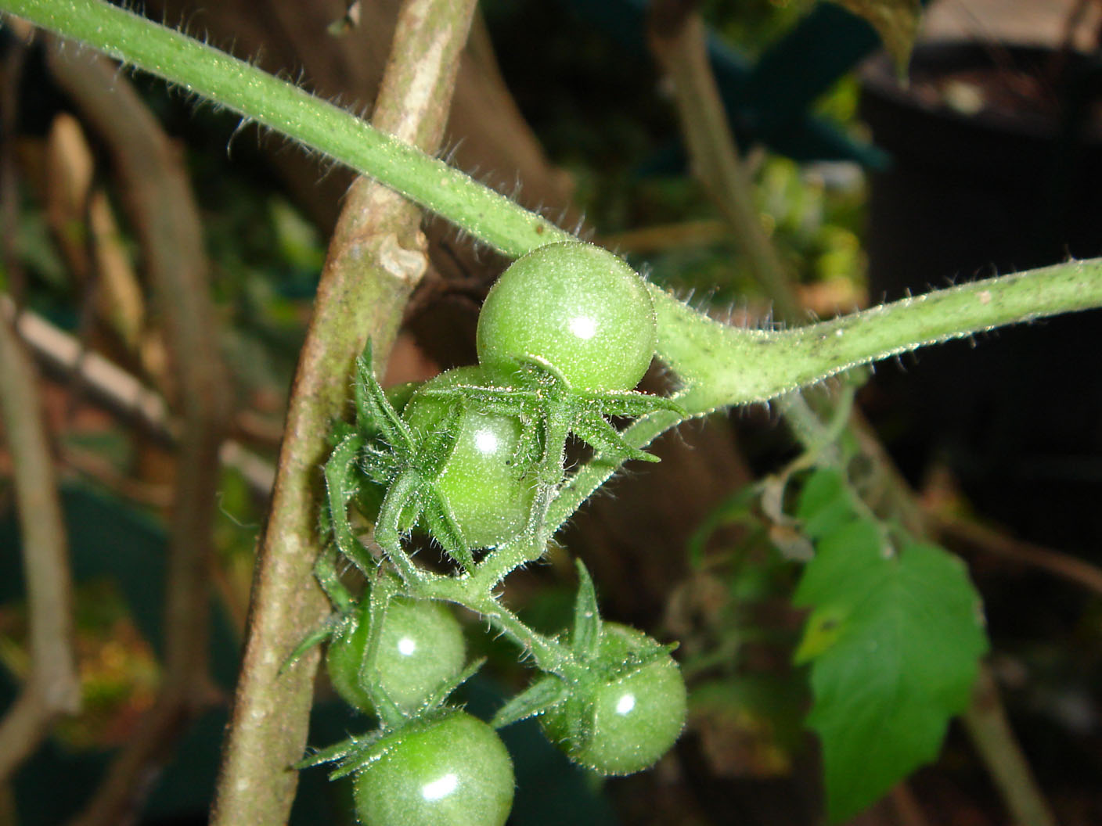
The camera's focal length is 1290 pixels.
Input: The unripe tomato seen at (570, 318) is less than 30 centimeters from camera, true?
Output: Yes.
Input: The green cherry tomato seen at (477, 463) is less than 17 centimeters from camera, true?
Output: Yes.
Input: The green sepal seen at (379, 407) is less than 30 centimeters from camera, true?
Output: Yes.
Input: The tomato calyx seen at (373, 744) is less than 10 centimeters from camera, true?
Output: No.
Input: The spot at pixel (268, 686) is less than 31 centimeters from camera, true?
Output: Yes.
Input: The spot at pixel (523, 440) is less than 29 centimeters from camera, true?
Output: Yes.
